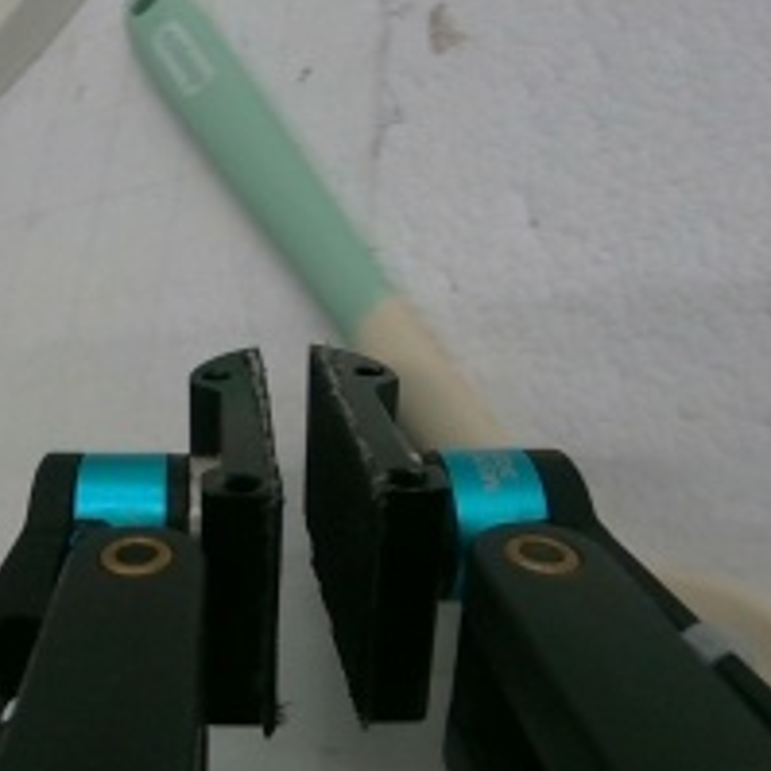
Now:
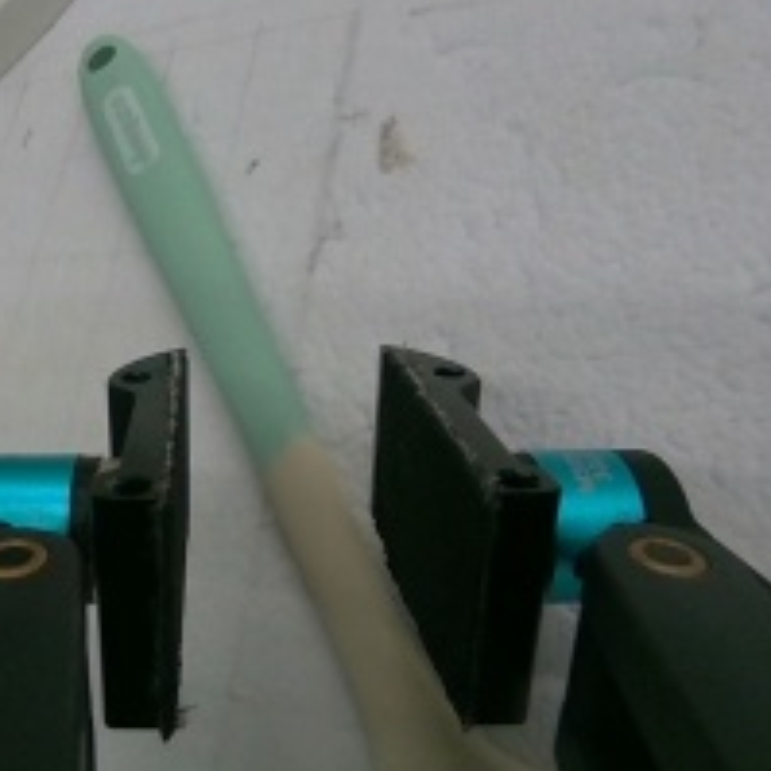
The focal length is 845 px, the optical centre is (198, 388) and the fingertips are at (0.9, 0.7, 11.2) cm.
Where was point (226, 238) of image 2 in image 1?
[289, 142]
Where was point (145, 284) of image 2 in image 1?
[213, 199]
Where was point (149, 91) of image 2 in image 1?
[195, 23]
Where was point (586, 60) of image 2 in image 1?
out of view
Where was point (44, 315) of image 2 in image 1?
[116, 245]
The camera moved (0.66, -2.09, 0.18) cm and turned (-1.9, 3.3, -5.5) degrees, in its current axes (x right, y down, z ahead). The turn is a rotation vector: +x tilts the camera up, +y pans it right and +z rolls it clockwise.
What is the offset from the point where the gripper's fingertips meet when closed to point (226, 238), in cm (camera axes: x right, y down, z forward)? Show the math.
Same point in image 1: (289, 142)
Lens distortion: small
Without the rotation = (289, 142) rotated by (1.9, -3.3, 5.5) degrees = (265, 120)
Shift in y = 120 - 238 = -118 px
Pixels from centre = 120 - 388 = -268 px
Depth = (focal length * move down - pixels from centre * move ahead) / shift = (845 * (-2.09) - (-268) * 0.18) / (-118) = (-1766.05 - (-48.24)) / (-118) = -1717.81 / (-118) = 14.6 cm
Right of the camera = (x - centre x) * depth / focal length = (226 - 198) * 14.6 / 845 = 0.5 cm
Down from the camera = (y - centre y) * depth / focal length = (238 - 388) * 14.6 / 845 = -2.6 cm
From the fingertips = (right, down, depth) - fingertips = (0.5, -2.6, 14.6) - (0.9, 0.7, 11.2) = (-0.4, -3.3, 3.4) cm
Between the fingers? no
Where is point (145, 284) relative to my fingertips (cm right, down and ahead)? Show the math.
Same point in image 1: (213, 199)
Lens distortion: small
Without the rotation = (213, 199) rotated by (1.9, -3.3, 5.5) degrees = (184, 169)
Shift in y = 169 - 284 = -115 px
Pixels from centre = 169 - 388 = -219 px
Depth = (focal length * move down - pixels from centre * move ahead) / shift = (845 * (-2.09) - (-219) * 0.18) / (-115) = (-1766.05 - (-39.42)) / (-115) = -1726.63 / (-115) = 15.0 cm
Right of the camera = (x - centre x) * depth / focal length = (145 - 198) * 15.0 / 845 = -0.9 cm
Down from the camera = (y - centre y) * depth / focal length = (284 - 388) * 15.0 / 845 = -1.8 cm
From the fingertips = (right, down, depth) - fingertips = (-0.9, -1.8, 15.0) - (0.9, 0.7, 11.2) = (-1.8, -2.5, 3.8) cm
Between the fingers? no
